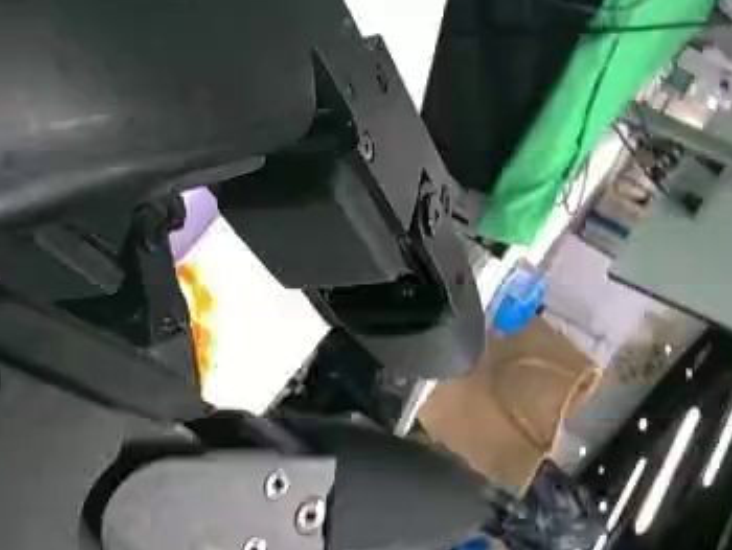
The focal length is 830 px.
Checking the spot at pixel 691,400 against the spot at pixel 628,281, the farther from the camera turns out to be the spot at pixel 691,400.
Of the spot at pixel 636,461 and the spot at pixel 710,84, the more remote from the camera is the spot at pixel 636,461.
Of the pair the spot at pixel 634,231 and the spot at pixel 632,498, the one farther out is the spot at pixel 632,498.
Relative to the camera, the spot at pixel 609,452 sits at a depth of 6.6 m.
The Euclidean distance from the spot at pixel 636,461 to the spot at pixel 634,231 measures 5.4 m.
The Euclidean distance from the spot at pixel 710,84 to the spot at pixel 691,400 measures 4.8 m.
